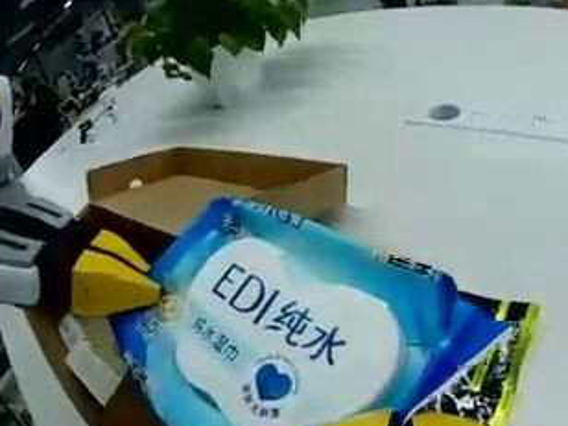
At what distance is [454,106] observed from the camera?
0.461m

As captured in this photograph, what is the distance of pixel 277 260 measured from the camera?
0.170m

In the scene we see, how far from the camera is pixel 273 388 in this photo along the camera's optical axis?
0.131 metres

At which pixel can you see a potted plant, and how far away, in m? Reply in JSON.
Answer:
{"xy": [218, 11], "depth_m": 0.620}

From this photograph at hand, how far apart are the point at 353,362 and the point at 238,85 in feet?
2.277

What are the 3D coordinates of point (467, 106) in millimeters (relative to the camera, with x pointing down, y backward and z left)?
(-144, -449, -229)

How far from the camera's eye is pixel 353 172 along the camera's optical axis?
0.429m

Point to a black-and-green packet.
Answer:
[487, 360]

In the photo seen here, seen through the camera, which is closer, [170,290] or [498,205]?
[170,290]

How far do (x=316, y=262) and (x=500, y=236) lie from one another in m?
0.204

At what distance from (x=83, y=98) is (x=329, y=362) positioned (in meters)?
6.227

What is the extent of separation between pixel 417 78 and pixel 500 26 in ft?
0.958

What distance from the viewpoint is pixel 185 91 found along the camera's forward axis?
1.022 m

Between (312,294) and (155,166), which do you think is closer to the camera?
(312,294)

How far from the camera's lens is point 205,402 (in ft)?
0.478

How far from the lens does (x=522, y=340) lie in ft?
0.683

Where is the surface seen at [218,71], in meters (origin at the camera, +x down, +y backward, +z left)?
(-0.267, -0.707, 0.137)

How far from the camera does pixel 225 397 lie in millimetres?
139
